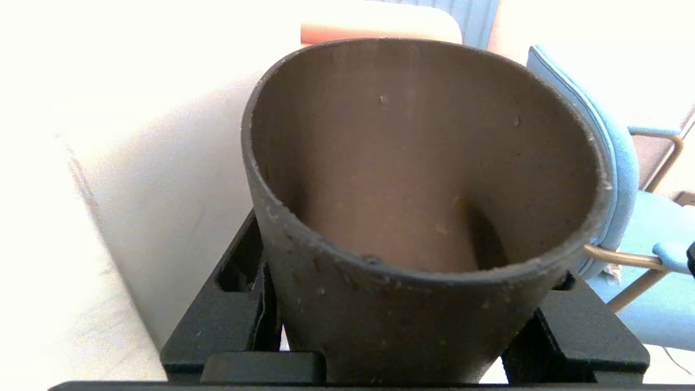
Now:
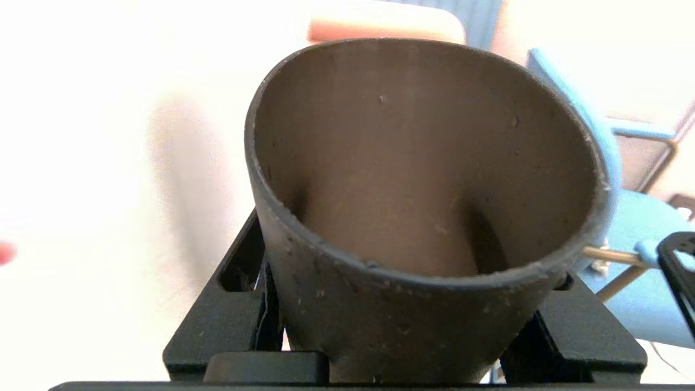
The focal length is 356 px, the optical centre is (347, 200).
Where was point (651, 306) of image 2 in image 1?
[668, 311]
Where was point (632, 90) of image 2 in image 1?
[635, 87]
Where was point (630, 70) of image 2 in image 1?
[631, 67]
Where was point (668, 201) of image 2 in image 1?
[673, 199]
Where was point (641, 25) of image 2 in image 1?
[641, 20]
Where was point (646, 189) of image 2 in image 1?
[651, 187]
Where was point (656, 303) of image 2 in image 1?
[673, 308]
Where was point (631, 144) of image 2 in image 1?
[637, 141]
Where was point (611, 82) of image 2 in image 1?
[613, 79]
